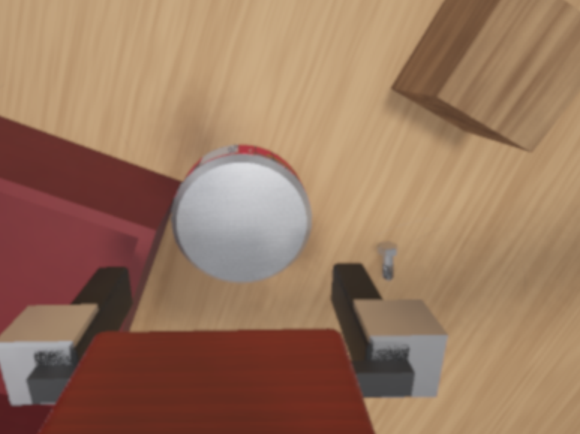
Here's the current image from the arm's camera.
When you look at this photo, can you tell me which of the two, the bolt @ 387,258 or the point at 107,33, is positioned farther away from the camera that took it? The bolt @ 387,258
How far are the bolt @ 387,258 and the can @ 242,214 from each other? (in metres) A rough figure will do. Roughly 0.11m
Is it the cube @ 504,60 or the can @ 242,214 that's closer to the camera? The cube
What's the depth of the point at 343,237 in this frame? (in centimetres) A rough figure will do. Roughly 27cm
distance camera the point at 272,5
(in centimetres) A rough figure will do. Roughly 20cm
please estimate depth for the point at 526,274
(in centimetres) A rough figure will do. Roughly 30cm
